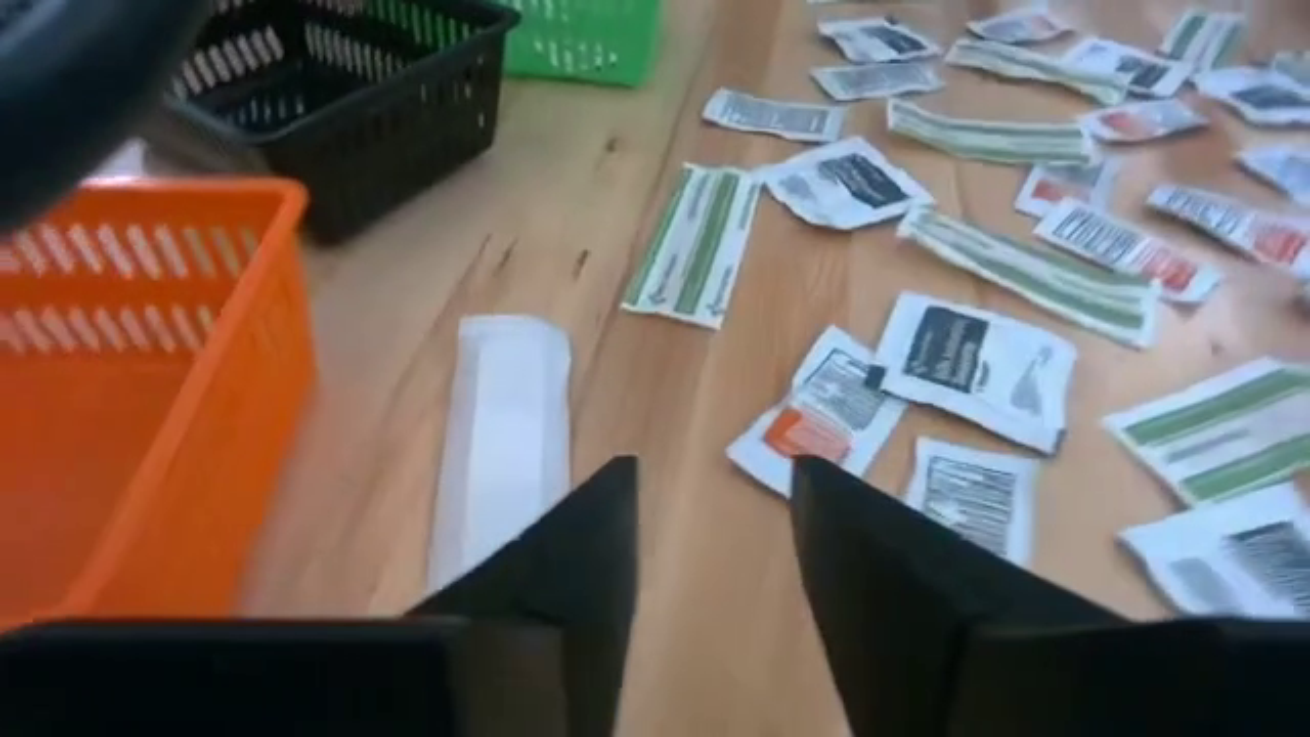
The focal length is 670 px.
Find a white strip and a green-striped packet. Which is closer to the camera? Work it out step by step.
White strip: at (502, 443), depth ≈ 18.2 cm
Green-striped packet: at (688, 242), depth ≈ 24.6 cm
Compare the depths: 18.2 < 24.6
Closer to the camera: white strip
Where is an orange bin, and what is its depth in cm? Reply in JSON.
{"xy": [142, 369], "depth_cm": 19.6}
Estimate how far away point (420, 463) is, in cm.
18.0
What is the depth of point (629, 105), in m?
0.312
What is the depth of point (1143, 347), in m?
0.217
